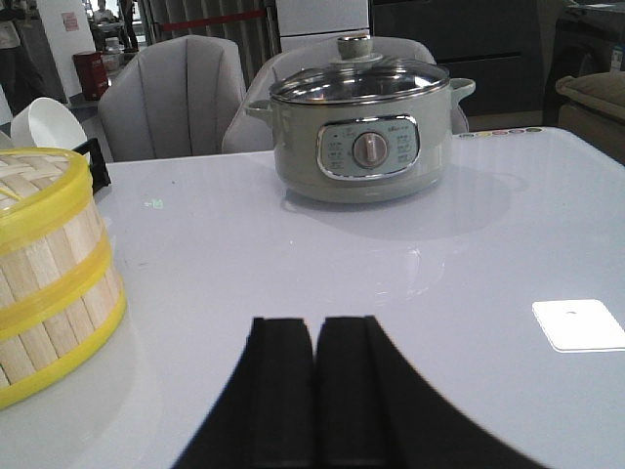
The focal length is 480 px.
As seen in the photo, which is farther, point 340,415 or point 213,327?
point 213,327

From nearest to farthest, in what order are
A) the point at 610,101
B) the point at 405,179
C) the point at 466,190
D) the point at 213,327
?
the point at 213,327 < the point at 405,179 < the point at 466,190 < the point at 610,101

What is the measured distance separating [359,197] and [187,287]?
23.8 centimetres

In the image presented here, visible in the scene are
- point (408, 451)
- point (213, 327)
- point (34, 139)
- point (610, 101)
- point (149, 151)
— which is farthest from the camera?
point (149, 151)

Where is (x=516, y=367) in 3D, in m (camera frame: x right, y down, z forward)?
(0.149, 0.104, 0.349)

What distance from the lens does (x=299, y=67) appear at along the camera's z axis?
101.3 centimetres

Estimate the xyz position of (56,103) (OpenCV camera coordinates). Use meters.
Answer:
(-0.388, -0.184, 0.744)

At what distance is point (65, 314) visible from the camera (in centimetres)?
38.8

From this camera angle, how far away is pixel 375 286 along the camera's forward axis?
0.459 meters

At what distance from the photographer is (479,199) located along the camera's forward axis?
2.031 feet

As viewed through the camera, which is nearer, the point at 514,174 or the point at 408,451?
the point at 408,451

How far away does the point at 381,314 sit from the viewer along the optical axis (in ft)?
1.374

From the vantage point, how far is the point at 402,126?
0.563 meters

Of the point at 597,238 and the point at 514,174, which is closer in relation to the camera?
the point at 597,238

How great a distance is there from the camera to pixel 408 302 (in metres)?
0.431

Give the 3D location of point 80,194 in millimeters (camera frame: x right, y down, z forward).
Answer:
(-195, -24, 412)

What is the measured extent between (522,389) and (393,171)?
306mm

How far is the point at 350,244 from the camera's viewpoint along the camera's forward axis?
1.777ft

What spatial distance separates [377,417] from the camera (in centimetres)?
8.4

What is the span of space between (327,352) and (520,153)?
0.749m

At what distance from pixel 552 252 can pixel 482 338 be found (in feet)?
0.535

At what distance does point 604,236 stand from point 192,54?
130.7 cm

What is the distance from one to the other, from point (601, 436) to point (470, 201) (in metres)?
0.362
